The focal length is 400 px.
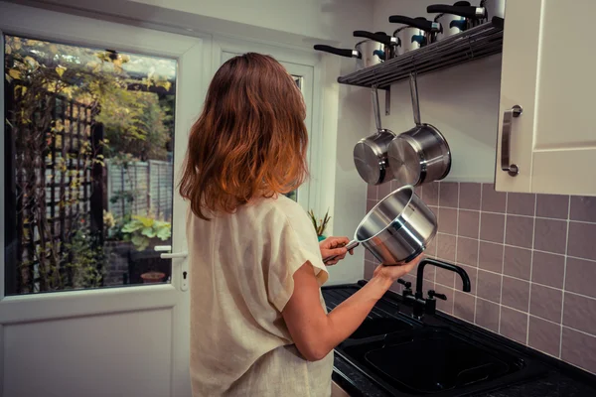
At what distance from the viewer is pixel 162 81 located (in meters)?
1.67

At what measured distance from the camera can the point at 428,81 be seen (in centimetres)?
159

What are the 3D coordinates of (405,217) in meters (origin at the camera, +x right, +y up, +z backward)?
(0.25, -0.04, -0.92)

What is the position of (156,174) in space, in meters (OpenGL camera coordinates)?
(-0.60, 0.10, -1.70)

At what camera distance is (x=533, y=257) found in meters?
1.21

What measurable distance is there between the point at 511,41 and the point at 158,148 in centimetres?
135

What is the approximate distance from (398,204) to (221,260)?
0.59 metres

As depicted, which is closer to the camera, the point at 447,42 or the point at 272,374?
the point at 272,374

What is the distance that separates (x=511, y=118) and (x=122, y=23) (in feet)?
4.72

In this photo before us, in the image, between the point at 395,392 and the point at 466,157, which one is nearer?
the point at 395,392

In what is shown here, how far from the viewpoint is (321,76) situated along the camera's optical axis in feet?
6.48

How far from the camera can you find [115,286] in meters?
1.64

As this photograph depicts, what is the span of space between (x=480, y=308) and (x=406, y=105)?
857 mm

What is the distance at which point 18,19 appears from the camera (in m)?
1.42

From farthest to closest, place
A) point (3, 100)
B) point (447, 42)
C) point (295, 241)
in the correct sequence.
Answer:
point (3, 100) > point (447, 42) > point (295, 241)

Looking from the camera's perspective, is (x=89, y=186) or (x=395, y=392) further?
(x=89, y=186)

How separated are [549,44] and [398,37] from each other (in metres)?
0.74

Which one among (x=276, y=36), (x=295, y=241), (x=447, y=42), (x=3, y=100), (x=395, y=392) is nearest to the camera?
(x=295, y=241)

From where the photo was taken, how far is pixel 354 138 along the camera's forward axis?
194 cm

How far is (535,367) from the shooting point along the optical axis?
1.11 m

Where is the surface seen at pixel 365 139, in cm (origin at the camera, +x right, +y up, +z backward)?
(28, 25, -168)

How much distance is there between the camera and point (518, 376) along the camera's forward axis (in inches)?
41.4

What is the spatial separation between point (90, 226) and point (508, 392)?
1.53 metres
